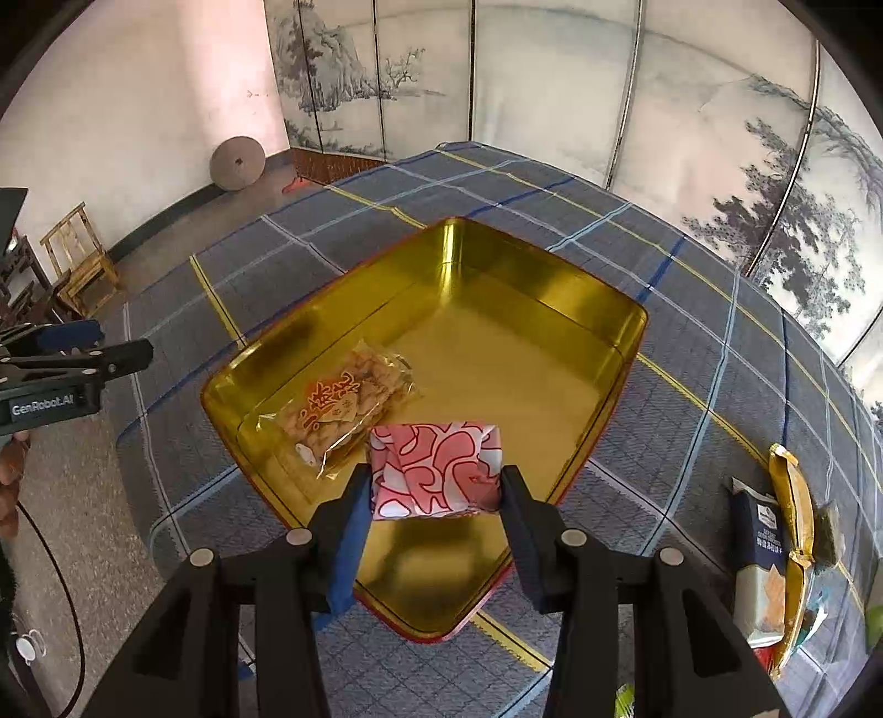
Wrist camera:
Would you mind estimating how wide the pink-patterned packet is (centimeters)? Roughly is fine. Format: JSON
=> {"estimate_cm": 4}
How far is the pink-patterned packet from where the picture was taken (centimeters)? Roughly is fine. Format: JSON
=> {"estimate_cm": 11}
